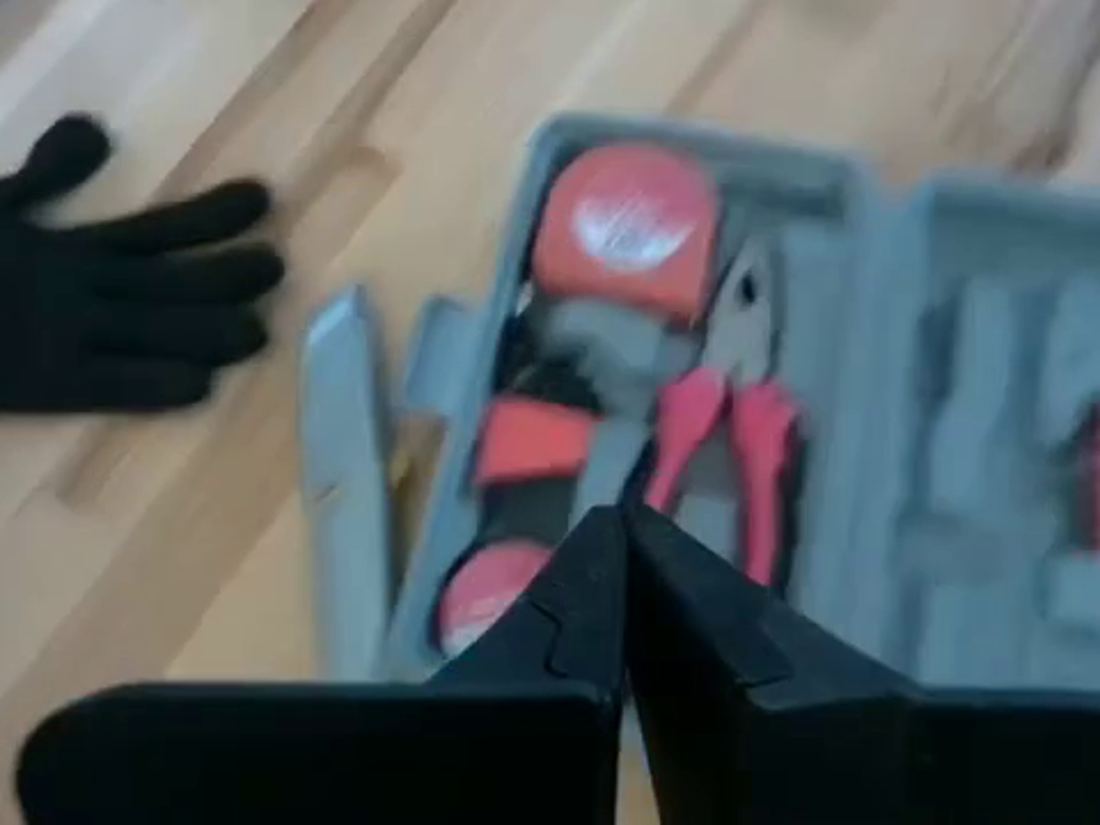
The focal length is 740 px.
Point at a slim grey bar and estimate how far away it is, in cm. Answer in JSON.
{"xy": [338, 496], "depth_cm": 24.6}
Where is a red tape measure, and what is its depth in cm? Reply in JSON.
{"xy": [615, 225], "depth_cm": 25.3}
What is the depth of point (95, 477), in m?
0.28
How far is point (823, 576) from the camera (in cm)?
21.7
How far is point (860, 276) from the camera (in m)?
0.24
